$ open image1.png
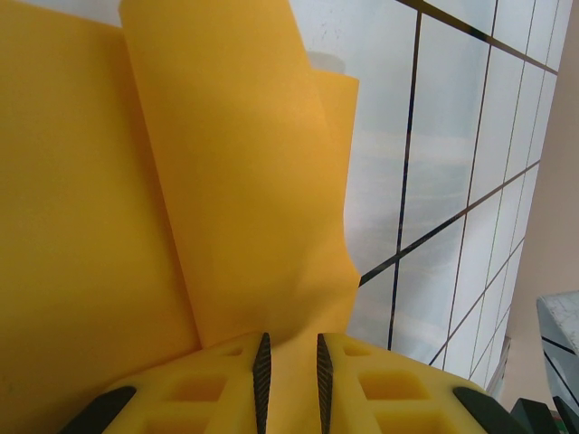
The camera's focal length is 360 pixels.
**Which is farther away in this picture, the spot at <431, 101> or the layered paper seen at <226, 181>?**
The spot at <431, 101> is deeper.

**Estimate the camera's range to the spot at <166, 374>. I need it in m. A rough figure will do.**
0.07 m.

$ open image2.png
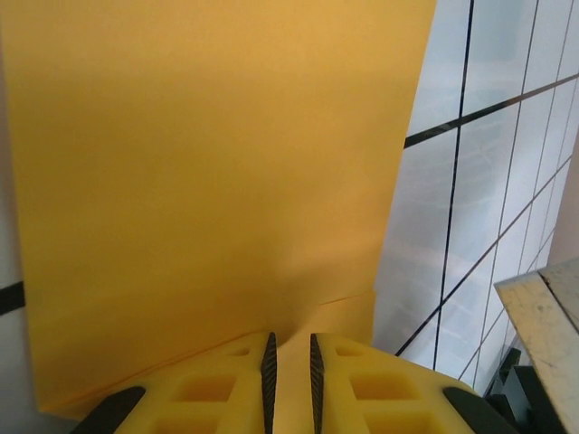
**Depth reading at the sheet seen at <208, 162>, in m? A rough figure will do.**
It's roughly 0.07 m from the lens.

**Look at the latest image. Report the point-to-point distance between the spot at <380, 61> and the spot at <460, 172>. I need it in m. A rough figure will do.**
Approximately 0.10 m.

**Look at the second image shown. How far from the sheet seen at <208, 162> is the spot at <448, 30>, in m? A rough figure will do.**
About 0.12 m, straight-line.

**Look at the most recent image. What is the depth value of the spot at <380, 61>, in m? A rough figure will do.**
That's 0.10 m.

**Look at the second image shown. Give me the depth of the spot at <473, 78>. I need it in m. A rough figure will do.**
Close to 0.16 m.

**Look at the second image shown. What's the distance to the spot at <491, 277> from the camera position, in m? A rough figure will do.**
Maybe 0.27 m.

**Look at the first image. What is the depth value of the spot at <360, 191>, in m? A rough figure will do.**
The camera is 0.12 m from the spot at <360, 191>.

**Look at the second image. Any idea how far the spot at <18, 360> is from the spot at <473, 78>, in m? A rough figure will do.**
~0.18 m

